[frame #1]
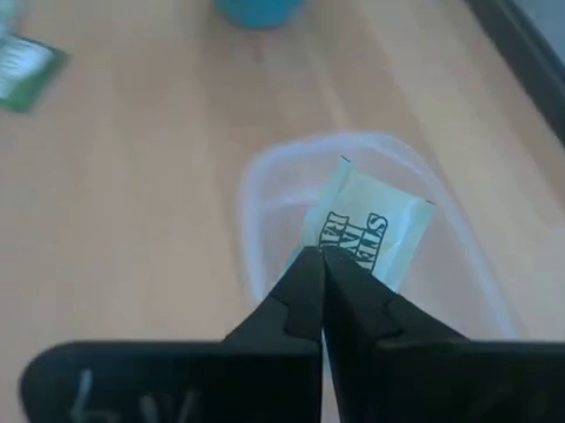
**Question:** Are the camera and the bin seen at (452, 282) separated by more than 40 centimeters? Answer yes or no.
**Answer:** No

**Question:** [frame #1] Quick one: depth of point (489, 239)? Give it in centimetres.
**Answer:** I'd estimate 22.7 centimeters.

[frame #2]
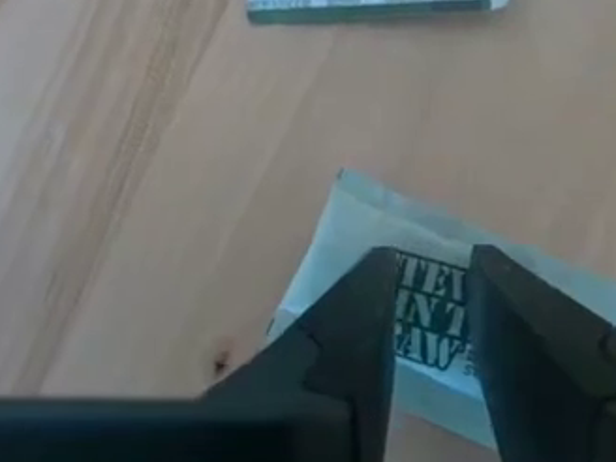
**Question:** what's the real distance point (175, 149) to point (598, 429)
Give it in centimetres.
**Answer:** I get 7.3 centimeters.

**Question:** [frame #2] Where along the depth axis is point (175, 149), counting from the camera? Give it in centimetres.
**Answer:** 10.0 centimeters, roughly.

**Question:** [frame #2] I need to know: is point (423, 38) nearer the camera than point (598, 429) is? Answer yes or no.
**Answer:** No

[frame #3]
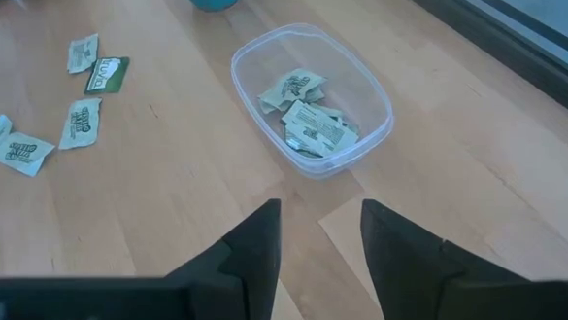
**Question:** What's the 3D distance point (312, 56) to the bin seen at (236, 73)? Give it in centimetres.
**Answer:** 8.2 centimeters or so.

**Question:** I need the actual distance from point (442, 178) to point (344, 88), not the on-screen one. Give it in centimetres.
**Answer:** Approximately 11.8 centimeters.

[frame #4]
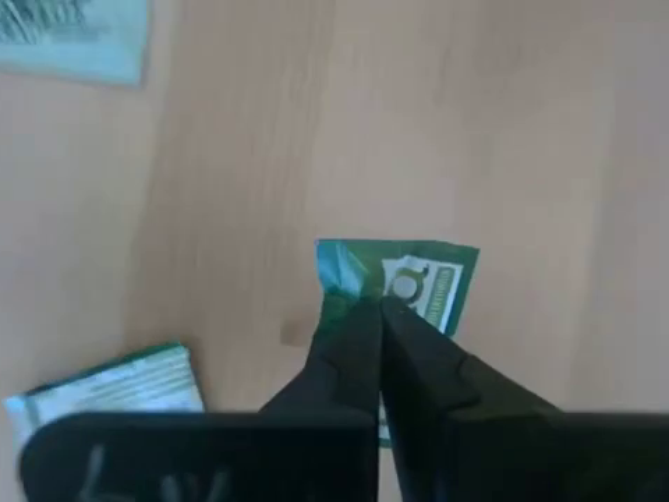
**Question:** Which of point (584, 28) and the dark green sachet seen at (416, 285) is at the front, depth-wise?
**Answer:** The closer one is the dark green sachet seen at (416, 285).

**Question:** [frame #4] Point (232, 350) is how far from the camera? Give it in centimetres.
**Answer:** That's 13.5 centimeters.

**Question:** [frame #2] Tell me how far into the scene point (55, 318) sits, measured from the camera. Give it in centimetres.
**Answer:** Roughly 10.1 centimeters.

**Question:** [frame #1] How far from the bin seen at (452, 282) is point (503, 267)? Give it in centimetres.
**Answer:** It comes to 3.7 centimeters.

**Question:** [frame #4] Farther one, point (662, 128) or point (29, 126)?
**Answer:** I'd go with point (662, 128).

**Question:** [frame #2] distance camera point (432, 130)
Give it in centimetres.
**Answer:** Close to 9.4 centimeters.

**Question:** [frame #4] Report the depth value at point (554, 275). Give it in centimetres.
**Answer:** 14.7 centimeters, roughly.

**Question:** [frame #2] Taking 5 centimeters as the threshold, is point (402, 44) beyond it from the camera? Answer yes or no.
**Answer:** Yes

